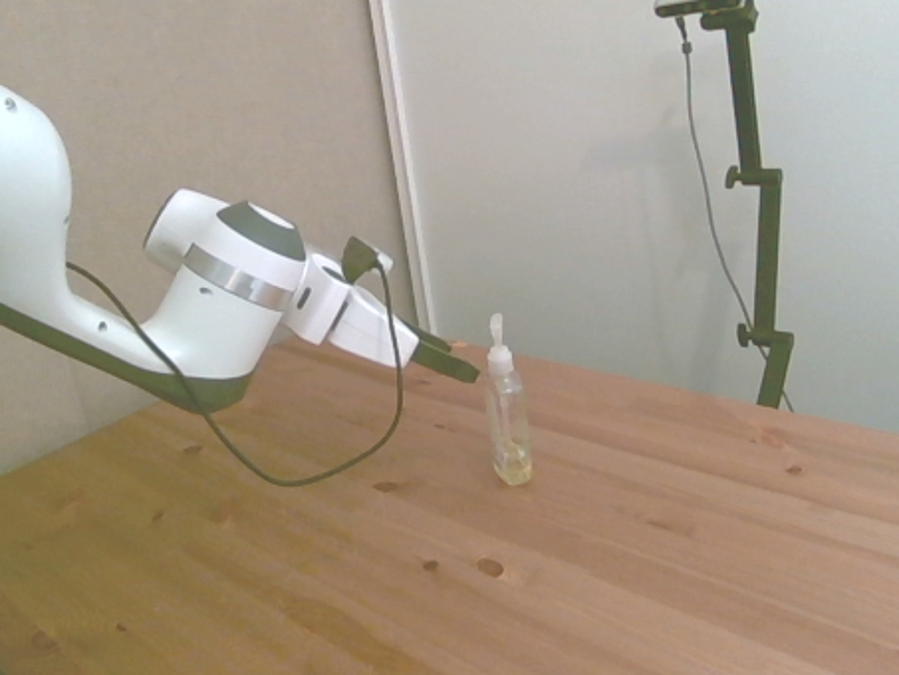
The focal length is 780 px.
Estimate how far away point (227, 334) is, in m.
0.636
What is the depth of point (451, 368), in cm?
80.1
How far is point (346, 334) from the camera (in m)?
0.716
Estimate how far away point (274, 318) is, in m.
0.666
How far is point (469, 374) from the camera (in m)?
0.814
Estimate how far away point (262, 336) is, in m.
0.661
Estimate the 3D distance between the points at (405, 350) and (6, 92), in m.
0.391
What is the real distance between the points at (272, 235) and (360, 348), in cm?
14.1
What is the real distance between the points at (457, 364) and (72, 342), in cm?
37.4
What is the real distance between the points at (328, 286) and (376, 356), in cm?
7.8
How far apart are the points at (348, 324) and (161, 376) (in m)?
0.169
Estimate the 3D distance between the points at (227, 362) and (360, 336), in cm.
12.6
